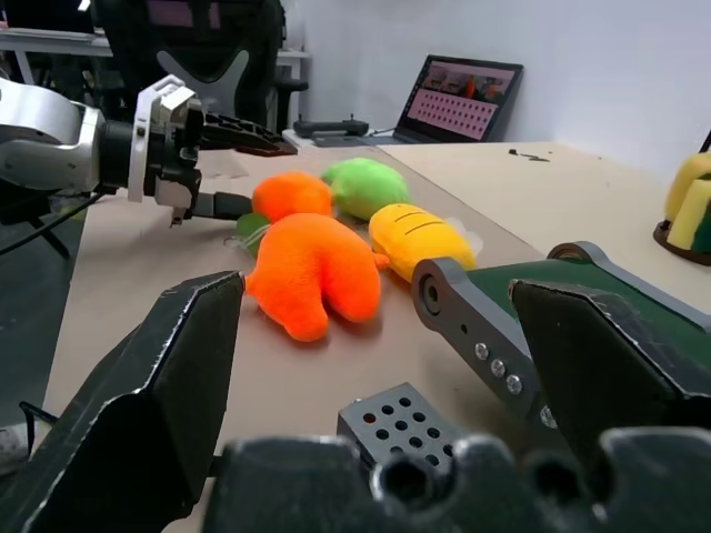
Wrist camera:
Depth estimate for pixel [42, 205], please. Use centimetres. Approximately 32.9 centimetres.
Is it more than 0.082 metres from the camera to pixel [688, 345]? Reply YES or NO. YES.
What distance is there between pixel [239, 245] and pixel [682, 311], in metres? Approximately 0.317 metres.
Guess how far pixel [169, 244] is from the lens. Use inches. Approximately 14.7 inches.
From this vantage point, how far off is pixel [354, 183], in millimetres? Approximately 434 millimetres.
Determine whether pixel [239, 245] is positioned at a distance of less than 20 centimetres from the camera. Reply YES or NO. NO.
